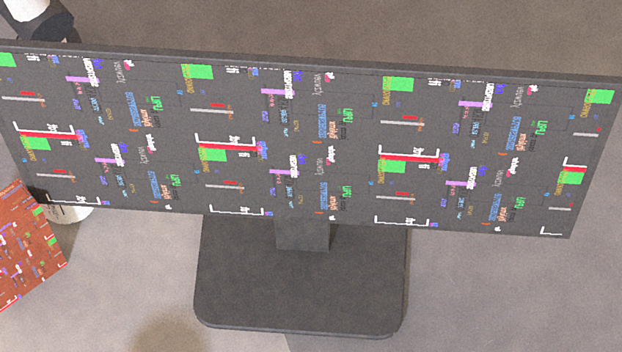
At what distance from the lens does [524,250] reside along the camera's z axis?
1.604m

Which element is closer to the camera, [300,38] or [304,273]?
[304,273]

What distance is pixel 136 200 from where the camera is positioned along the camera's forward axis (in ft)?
4.852

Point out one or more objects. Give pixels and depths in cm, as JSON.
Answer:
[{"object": "monitor", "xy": [304, 164], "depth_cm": 136.8}]

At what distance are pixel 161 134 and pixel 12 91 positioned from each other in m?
0.138

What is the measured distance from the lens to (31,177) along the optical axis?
1.447m

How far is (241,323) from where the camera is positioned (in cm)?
156.6

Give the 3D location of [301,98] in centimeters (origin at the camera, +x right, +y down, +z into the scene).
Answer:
(-0.8, -6.4, 124.7)

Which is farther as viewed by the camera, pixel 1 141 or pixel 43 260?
pixel 1 141

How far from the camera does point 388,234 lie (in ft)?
5.260

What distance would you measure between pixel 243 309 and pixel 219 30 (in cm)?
34.1

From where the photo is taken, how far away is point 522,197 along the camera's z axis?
1.398 metres

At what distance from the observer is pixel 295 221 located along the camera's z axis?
1.522m

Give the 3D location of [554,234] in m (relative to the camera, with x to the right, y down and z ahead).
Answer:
(0.238, 0.057, 1.474)

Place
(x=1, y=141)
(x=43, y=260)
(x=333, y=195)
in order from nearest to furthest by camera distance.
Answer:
1. (x=333, y=195)
2. (x=43, y=260)
3. (x=1, y=141)

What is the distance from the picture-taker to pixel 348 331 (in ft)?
5.118

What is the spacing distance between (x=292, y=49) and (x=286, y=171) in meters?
0.350

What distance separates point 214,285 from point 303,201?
0.189m
